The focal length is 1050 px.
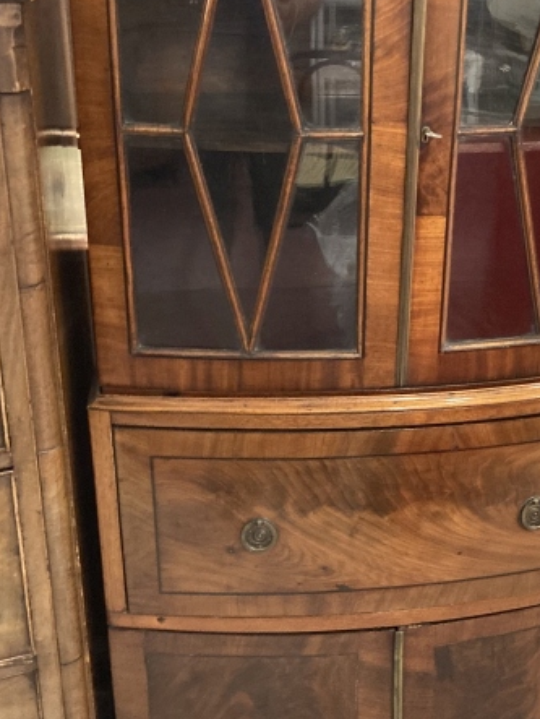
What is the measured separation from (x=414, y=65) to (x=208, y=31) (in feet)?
0.69

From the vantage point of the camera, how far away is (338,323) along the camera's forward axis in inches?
46.3

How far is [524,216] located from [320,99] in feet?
0.87

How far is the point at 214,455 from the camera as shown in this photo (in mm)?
1196

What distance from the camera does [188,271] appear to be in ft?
3.81

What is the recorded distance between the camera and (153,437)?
1.20 m

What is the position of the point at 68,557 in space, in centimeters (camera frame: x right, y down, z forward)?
(-23, 23, 122)

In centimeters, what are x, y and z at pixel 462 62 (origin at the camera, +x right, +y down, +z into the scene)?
(20, -31, 108)

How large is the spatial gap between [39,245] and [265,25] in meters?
0.32

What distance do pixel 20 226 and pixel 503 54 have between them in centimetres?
53

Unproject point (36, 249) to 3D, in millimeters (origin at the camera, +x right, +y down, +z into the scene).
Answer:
(-235, -111, 1090)

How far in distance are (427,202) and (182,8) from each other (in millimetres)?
317

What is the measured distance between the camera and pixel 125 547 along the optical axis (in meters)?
1.25

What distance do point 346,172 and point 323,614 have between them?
53 cm

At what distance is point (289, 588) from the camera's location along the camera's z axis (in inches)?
49.3

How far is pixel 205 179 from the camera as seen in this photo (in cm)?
112

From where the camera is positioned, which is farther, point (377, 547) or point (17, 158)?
point (377, 547)

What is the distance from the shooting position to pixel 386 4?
105cm

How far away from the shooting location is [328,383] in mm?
1191

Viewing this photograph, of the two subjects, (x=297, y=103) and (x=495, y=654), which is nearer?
(x=297, y=103)
